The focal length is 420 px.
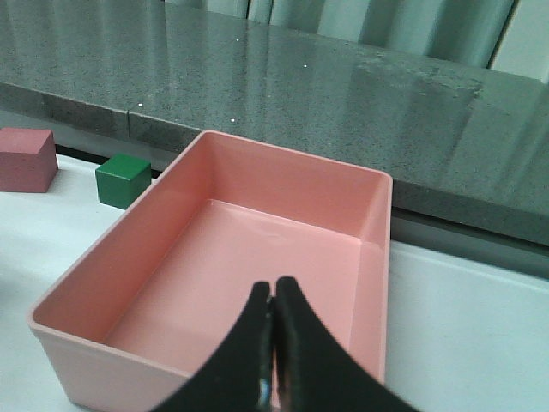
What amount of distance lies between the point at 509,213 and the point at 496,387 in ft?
0.657

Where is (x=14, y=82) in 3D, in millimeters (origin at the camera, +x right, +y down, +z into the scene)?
(-350, -154, 579)

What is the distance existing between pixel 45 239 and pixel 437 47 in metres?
0.967

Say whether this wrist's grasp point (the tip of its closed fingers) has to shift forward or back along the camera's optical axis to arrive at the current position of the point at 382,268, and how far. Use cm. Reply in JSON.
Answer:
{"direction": "forward", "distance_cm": 26.6}

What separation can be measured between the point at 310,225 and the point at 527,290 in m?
0.277

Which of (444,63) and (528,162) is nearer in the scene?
(528,162)

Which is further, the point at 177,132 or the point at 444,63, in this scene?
the point at 444,63

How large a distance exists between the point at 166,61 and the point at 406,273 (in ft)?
1.726

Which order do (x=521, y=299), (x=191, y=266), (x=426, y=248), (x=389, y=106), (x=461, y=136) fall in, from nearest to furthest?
(x=191, y=266) → (x=521, y=299) → (x=426, y=248) → (x=461, y=136) → (x=389, y=106)

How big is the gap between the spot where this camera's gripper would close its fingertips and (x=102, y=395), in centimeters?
25.9

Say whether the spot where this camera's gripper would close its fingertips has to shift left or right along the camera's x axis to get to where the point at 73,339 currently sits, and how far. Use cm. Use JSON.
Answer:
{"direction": "left", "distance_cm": 13.0}

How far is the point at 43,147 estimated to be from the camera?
21.00 inches

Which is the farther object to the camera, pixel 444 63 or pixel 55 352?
pixel 444 63

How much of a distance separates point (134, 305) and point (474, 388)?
33.3cm

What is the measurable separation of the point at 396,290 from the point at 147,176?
34.2 centimetres

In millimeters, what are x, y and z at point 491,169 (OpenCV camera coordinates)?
(296, -36, 572)

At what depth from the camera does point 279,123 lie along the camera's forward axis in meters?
0.600

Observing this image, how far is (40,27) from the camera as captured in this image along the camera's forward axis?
0.787m

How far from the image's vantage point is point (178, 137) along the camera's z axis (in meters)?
0.559

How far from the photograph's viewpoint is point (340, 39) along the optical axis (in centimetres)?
107.9

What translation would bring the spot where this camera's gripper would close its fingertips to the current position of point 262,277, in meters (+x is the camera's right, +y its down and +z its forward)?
(-0.013, 0.059, 0.354)

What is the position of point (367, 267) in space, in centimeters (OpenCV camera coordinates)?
(10.3, 7.7, 45.5)

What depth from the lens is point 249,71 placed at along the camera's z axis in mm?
761

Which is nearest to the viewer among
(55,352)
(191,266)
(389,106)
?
(55,352)

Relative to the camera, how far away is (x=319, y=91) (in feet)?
2.400

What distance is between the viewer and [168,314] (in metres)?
0.412

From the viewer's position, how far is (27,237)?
18.98 inches
